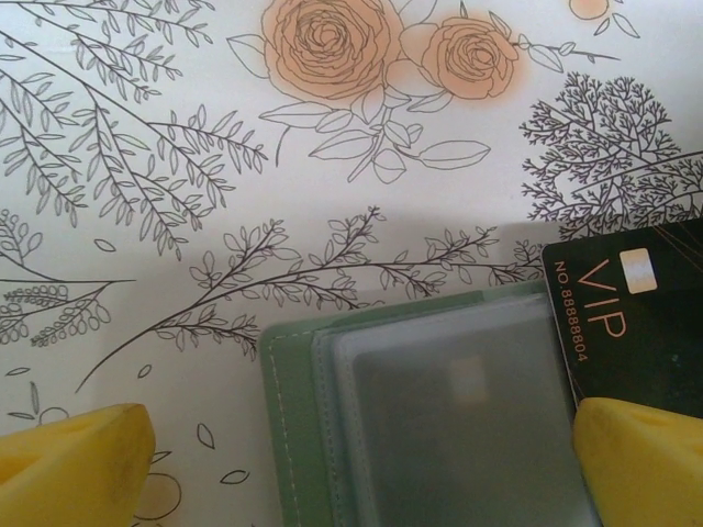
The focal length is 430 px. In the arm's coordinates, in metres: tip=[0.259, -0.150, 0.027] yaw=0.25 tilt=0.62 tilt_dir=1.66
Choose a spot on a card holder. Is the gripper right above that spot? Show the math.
Card holder: pixel (419, 414)
Going straight down, the gripper lands at: (361, 417)
Gap right in the image ≈ 0.014 m
Gap up in the image ≈ 0.001 m
Image right, in the arm's axes = (cos(yaw), sin(yaw)) = (cos(0.25), sin(0.25)) = (0.969, 0.247)
Image up, in the arm's axes = (-sin(yaw), cos(yaw)) = (-0.247, 0.969)
Move = gap right × image right + gap up × image up = 0.014 × (0.969, 0.247) + 0.001 × (-0.247, 0.969) = (0.013, 0.004) m
Target = tip + move = (0.259, -0.150) + (0.013, 0.004) = (0.272, -0.146) m
Length of the move = √(0.013² + 0.004²) = 0.014 m
Lined up (within 0.02 m)? 0.014 < 0.02, so yes
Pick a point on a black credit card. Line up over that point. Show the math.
Black credit card: pixel (626, 290)
Going straight down, the gripper lands at: (361, 417)
Gap right in the image ≈ 0.067 m
Gap up in the image ≈ 0.028 m
Image right, in the arm's axes = (cos(yaw), sin(yaw)) = (cos(0.25), sin(0.25)) = (0.969, 0.247)
Image up, in the arm's axes = (-sin(yaw), cos(yaw)) = (-0.247, 0.969)
Move = gap right × image right + gap up × image up = 0.067 × (0.969, 0.247) + 0.028 × (-0.247, 0.969) = (0.058, 0.044) m
Target = tip + move = (0.259, -0.150) + (0.058, 0.044) = (0.317, -0.106) m
Length of the move = √(0.058² + 0.044²) = 0.073 m
Lined up before the move (within 0.02 m)? 0.073 ≥ 0.02, so no
